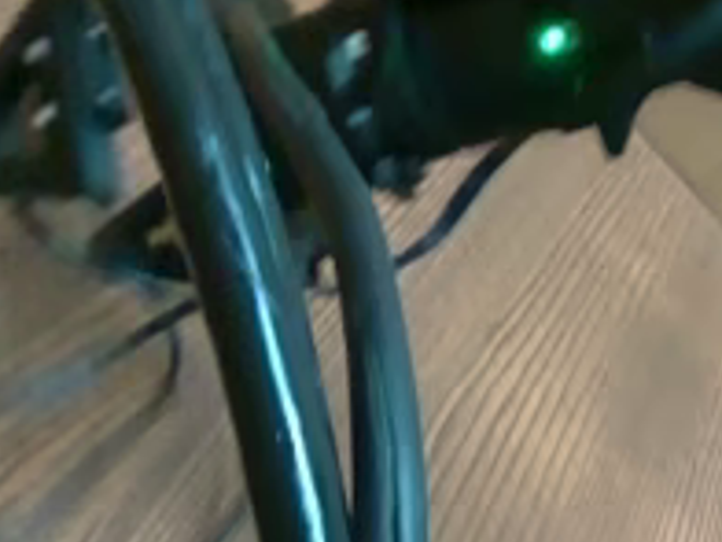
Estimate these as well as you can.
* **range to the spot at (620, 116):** 33.6 cm
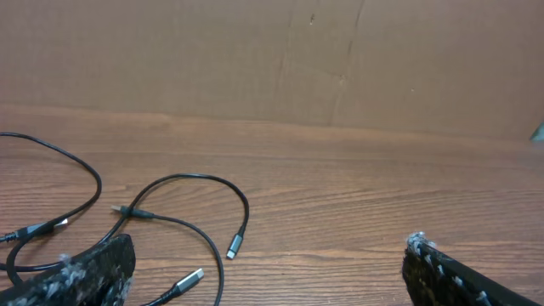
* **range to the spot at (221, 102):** 59.6 cm
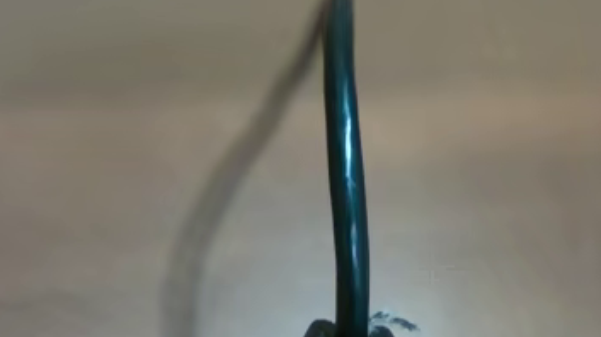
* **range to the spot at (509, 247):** 42.8 cm
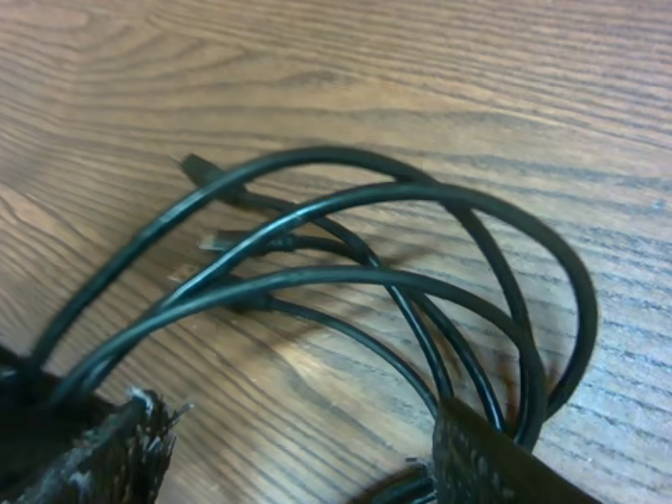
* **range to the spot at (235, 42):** 23.7 cm
